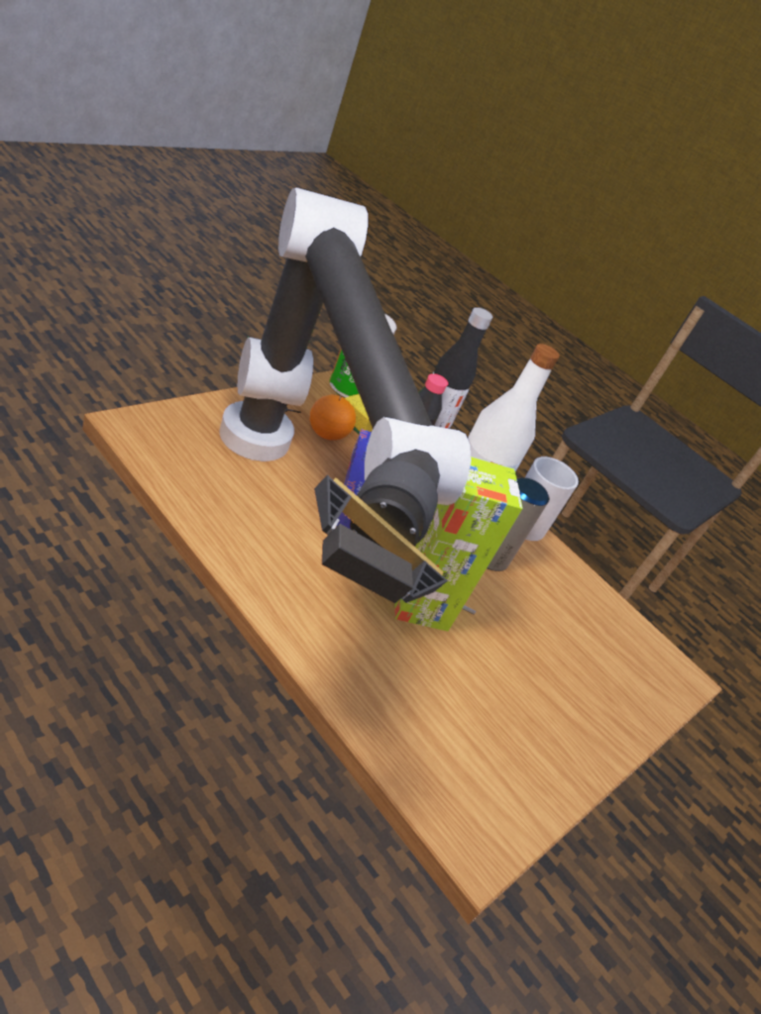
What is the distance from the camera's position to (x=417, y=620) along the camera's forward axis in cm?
99.7

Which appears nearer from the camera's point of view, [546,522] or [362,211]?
[362,211]

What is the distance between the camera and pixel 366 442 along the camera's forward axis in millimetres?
1183

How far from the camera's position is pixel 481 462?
0.920 metres

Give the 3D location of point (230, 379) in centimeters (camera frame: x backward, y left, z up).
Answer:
(-274.5, 50.4, 42.7)

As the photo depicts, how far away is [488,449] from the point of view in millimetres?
1043

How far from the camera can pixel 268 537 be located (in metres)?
1.028

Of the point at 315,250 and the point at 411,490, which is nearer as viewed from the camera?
the point at 411,490

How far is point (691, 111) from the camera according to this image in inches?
133.60

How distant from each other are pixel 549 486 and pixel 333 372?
40.5cm

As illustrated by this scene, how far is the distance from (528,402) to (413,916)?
1105mm

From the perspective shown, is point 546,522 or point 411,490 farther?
point 546,522

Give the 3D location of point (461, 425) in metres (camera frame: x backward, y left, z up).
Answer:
(-3.033, -0.300, 0.303)

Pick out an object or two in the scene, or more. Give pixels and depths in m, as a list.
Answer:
- block (367, 563): 0.642 m

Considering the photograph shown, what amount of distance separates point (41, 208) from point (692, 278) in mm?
2714

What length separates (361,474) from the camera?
44.15 inches

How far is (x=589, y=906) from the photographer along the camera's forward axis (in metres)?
1.743

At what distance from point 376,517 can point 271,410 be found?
17.76 inches
